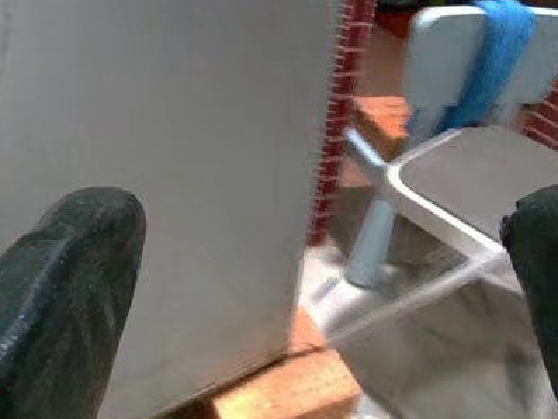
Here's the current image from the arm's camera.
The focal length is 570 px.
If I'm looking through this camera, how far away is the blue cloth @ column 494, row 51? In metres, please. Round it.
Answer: 0.95 metres
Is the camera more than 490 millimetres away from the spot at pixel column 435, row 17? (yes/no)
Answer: yes
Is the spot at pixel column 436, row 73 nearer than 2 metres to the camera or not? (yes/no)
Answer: yes
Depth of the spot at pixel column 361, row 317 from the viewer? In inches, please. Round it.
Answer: 47 inches
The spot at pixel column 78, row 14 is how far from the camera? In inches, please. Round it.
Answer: 16 inches
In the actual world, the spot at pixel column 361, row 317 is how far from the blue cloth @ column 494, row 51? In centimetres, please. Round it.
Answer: 58 centimetres
